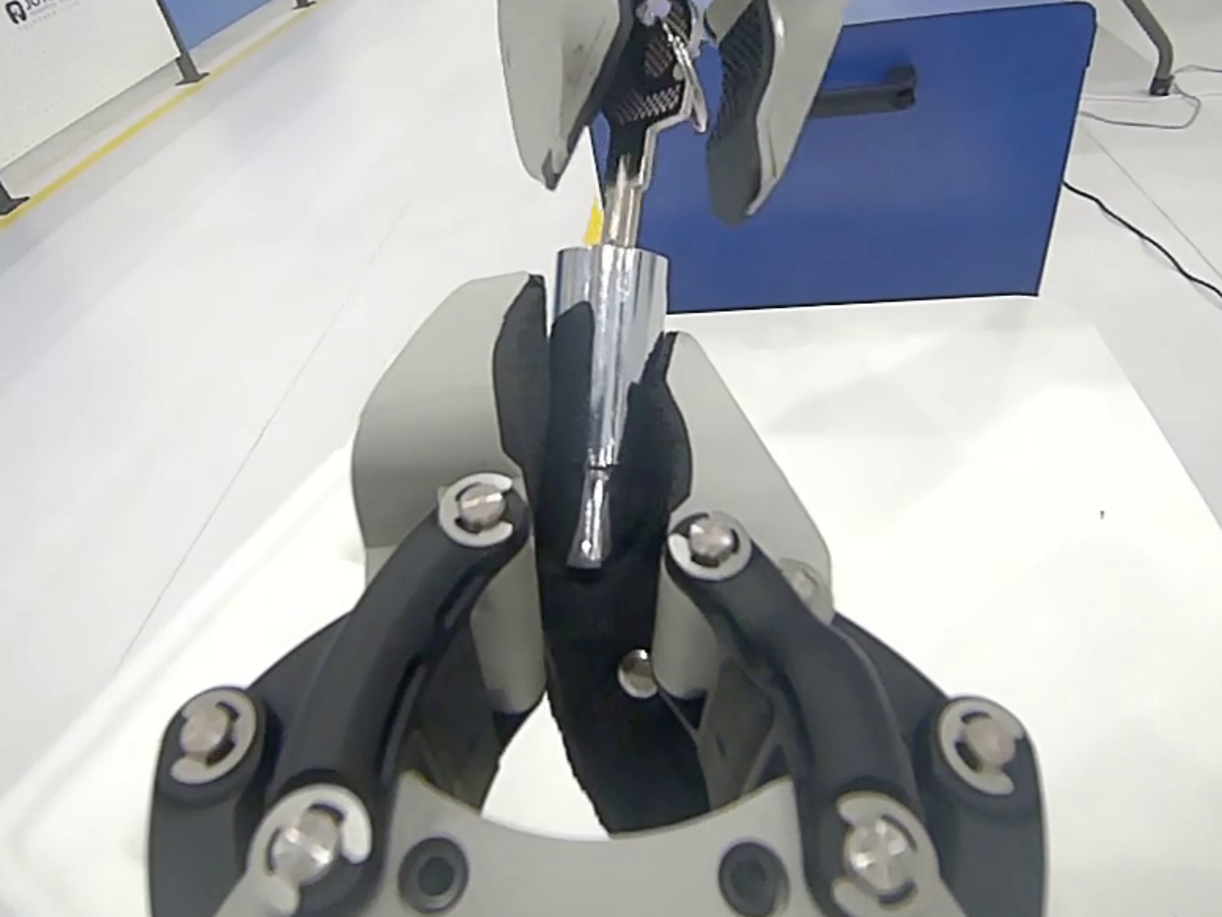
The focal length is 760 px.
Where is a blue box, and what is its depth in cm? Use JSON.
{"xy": [931, 198], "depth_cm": 66.3}
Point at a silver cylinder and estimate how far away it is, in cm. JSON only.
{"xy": [623, 285], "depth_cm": 11.9}
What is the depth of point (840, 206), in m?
0.676
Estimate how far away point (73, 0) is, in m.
3.219
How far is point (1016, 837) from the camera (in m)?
0.063
